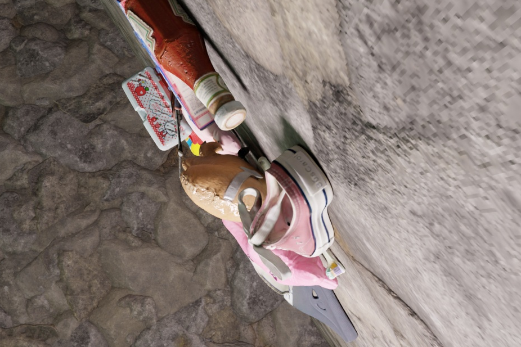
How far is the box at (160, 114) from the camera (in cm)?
112.2
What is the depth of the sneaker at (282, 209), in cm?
55.5
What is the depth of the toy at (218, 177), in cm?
76.3
